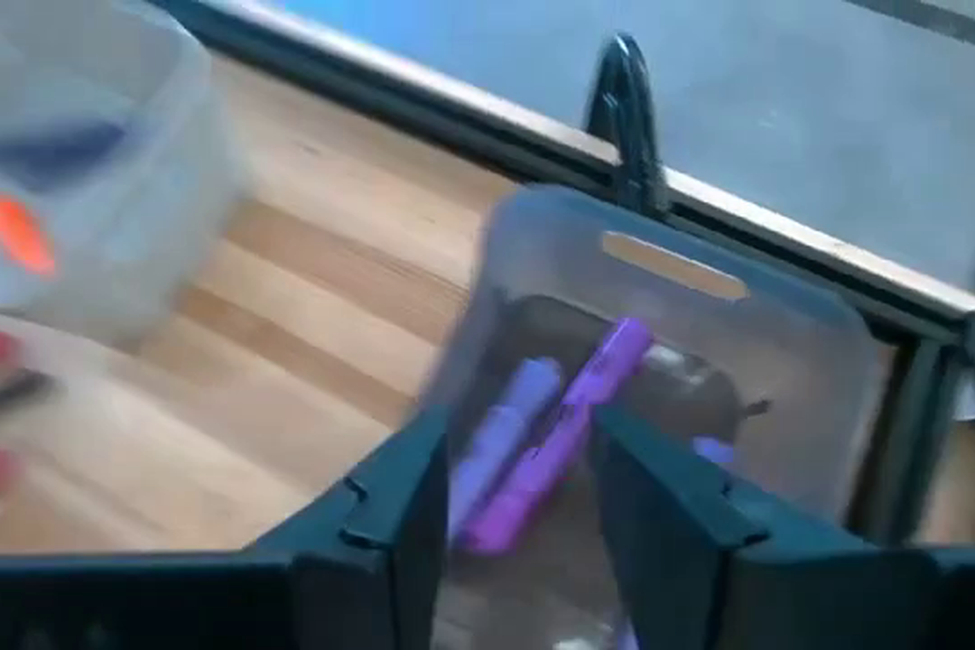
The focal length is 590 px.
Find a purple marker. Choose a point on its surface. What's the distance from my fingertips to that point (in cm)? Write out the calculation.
Where the fingertips would meet: pixel (527, 426), depth ≈ 10.9 cm
Purple marker: pixel (492, 531), depth ≈ 23.5 cm
Ahead = object depth - fingertip depth = 23.5 - 10.9 = 12.6 cm
Right of the fingertips ≈ -0.2 cm
Down from the fingertips ≈ 6.4 cm
Total distance = √(ahead² + right² + down²) = √(12.6² + (-0.2)² + 6.4²) = 14.1 cm
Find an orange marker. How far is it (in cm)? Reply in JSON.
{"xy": [11, 222], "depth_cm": 29.8}
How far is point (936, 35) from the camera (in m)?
1.331
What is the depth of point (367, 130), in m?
0.320
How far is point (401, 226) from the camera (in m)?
0.301
